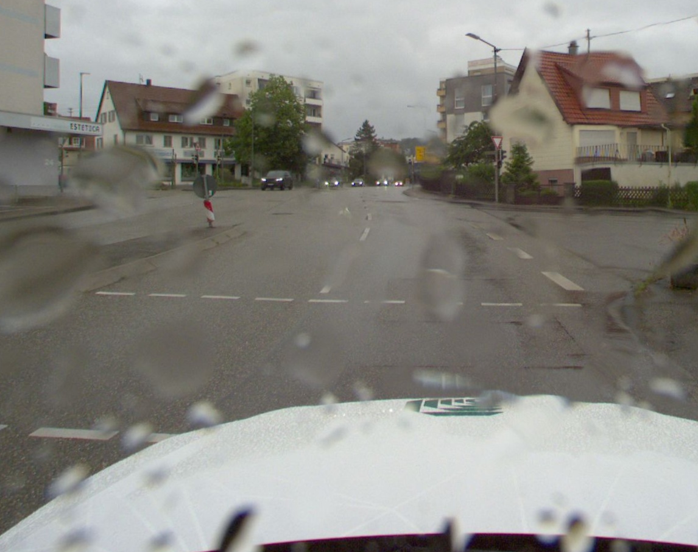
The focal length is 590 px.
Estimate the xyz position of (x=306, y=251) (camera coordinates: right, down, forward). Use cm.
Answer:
(-75, -51, 1189)

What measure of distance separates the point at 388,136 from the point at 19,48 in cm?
3605

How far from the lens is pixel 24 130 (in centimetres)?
3267

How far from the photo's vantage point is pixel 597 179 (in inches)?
1068

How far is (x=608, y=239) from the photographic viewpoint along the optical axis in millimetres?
12929

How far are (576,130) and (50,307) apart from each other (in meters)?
28.7

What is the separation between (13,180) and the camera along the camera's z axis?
1279 inches

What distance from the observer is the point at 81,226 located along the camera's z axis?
59.0ft

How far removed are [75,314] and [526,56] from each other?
1266 inches

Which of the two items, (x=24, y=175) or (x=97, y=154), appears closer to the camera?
(x=24, y=175)

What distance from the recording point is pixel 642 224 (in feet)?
53.7

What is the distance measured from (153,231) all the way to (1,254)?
3274mm

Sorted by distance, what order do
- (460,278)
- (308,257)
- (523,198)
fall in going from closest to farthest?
(460,278)
(308,257)
(523,198)

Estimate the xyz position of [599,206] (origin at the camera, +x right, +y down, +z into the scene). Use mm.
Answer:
(11123, -2936, 24694)

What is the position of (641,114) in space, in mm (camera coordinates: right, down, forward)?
(17376, -9233, 31842)

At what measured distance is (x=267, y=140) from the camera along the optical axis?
234 feet

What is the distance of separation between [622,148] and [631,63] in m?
8.11

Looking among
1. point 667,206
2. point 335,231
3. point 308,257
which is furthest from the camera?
point 667,206

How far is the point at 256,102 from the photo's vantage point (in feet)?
239

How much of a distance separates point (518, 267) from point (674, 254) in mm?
2878

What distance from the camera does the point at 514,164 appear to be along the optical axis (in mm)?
30532

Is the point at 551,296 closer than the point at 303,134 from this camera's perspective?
Yes

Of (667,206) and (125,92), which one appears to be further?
(125,92)
